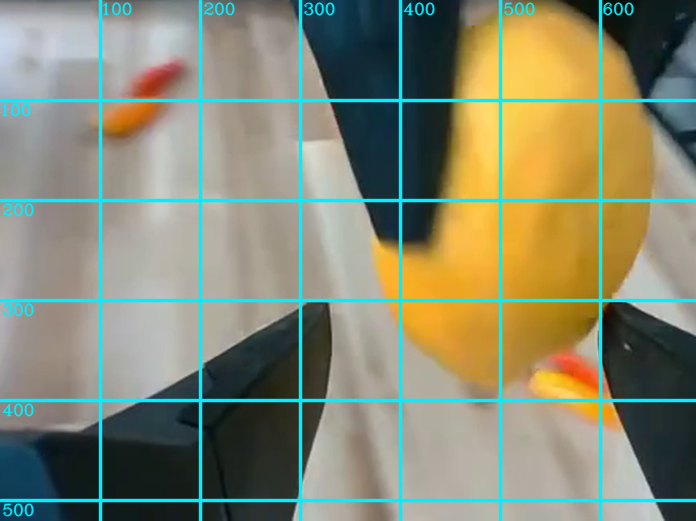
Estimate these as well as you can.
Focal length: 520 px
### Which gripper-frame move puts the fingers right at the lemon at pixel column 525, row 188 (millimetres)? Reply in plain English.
The TCP reaches the lemon at pixel column 525, row 188 after a tool-frame translation of 7 mm to the right, 34 mm up and 13 mm back.

